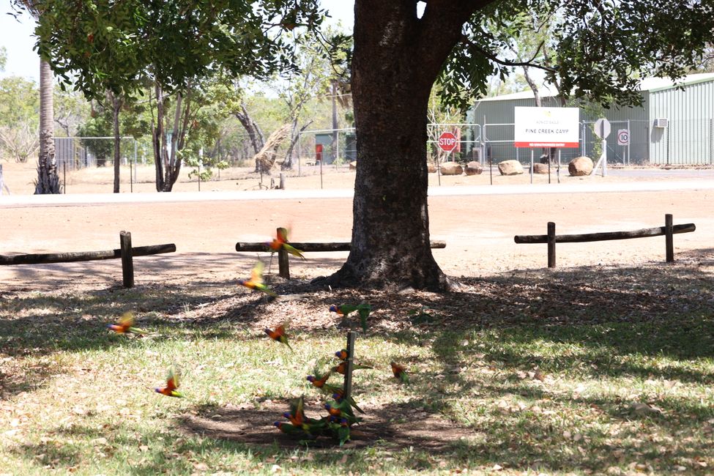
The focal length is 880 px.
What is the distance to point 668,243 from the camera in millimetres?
15414

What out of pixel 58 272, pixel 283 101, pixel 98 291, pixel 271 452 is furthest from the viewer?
pixel 283 101

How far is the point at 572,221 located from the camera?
932 inches

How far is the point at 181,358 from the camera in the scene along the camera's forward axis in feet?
26.1

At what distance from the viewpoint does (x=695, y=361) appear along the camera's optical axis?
761cm

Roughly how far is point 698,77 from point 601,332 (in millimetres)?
45106

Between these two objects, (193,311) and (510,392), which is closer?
(510,392)

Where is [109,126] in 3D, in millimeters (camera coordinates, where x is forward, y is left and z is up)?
(50812, 14258, 6433)

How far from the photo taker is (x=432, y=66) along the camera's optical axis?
407 inches

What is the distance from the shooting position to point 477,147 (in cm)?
5116

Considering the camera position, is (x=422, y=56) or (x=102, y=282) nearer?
(x=422, y=56)

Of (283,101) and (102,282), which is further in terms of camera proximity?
(283,101)

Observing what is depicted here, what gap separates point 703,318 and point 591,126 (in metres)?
39.8

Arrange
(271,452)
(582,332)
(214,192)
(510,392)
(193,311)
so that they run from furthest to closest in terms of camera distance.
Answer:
(214,192) → (193,311) → (582,332) → (510,392) → (271,452)

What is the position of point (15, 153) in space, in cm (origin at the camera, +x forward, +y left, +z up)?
(7219, 2799, 692)

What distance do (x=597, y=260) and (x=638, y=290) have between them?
4.60 meters

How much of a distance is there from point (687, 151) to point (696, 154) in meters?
0.56

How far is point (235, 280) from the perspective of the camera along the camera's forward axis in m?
14.2

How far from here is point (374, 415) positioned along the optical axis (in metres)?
6.30

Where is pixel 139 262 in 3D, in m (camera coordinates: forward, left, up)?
(17.20, 4.24, -0.48)

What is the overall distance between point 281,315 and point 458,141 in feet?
101

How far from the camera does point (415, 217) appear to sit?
34.1ft

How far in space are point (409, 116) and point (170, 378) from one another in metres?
5.59
